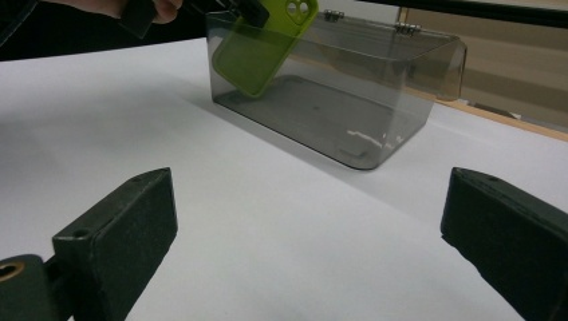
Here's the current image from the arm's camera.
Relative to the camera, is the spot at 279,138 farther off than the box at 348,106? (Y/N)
Y
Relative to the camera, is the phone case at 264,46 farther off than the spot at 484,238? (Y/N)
Y
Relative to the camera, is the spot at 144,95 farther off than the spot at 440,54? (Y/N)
Y
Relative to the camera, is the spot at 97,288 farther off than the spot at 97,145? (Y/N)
N
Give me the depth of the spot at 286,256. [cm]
about 18.1 centimeters
